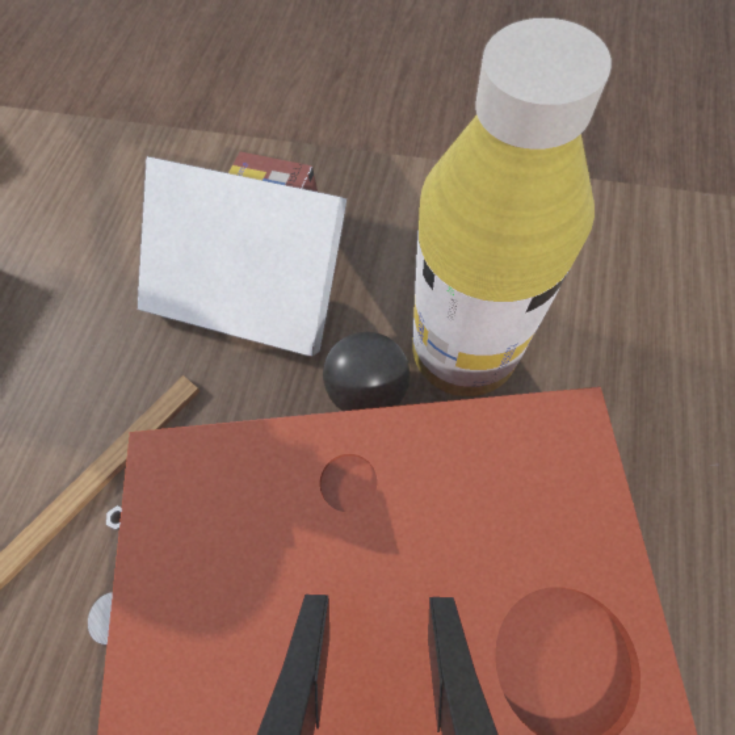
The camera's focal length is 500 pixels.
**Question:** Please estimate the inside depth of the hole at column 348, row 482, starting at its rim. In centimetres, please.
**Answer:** 0.4

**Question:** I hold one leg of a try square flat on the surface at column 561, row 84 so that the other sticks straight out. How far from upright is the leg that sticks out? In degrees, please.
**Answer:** 0

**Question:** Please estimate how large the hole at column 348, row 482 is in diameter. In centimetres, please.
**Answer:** 2.3

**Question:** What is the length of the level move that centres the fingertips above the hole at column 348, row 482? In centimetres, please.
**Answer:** 4.7

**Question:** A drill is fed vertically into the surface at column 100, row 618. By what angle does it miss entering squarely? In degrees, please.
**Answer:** 0

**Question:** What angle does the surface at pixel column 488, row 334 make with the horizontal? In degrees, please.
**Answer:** 90

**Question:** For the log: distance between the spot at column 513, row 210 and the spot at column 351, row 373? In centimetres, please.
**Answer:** 10.9

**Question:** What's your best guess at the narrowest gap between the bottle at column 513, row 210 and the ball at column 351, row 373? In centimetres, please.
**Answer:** 0.8

